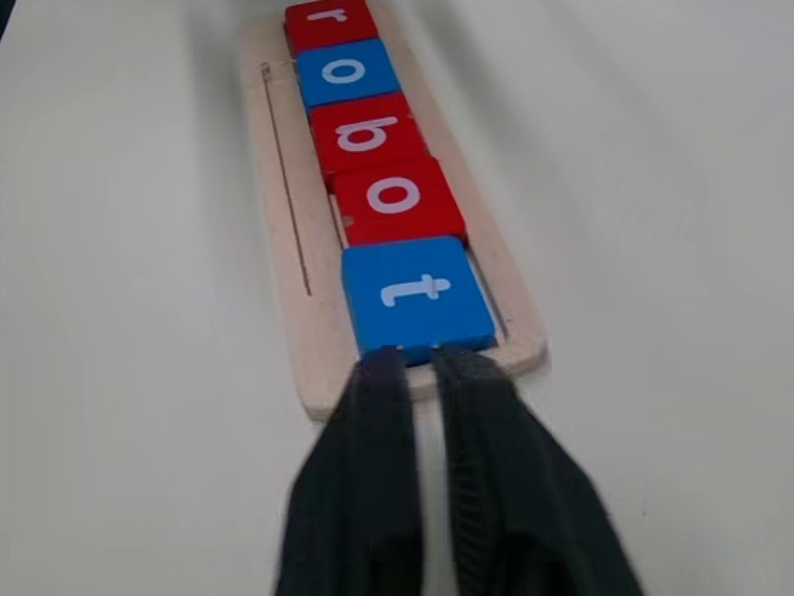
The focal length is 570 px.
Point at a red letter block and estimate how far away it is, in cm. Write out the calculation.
Location: (374, 131)
Opposite edges: (316, 146), (414, 119)
Apparent size = √((414 − 316)² + (146 − 119)²) = 102 px
True size ≈ 2.9 cm
Distance = focal length × true size / apparent size = 570 × 2.9 / 102 = 16.2 cm
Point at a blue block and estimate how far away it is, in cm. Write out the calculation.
Location: (415, 300)
Opposite edges: (352, 313), (476, 283)
Apparent size = √((476 − 352)² + (313 − 283)²) = 128 px
True size ≈ 2.8 cm
Distance = focal length × true size / apparent size = 570 × 2.8 / 128 = 12.5 cm
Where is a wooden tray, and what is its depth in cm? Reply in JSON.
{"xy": [301, 211], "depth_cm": 14.6}
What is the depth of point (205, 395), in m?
0.125
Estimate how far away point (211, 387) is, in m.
0.126
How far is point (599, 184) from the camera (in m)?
0.152
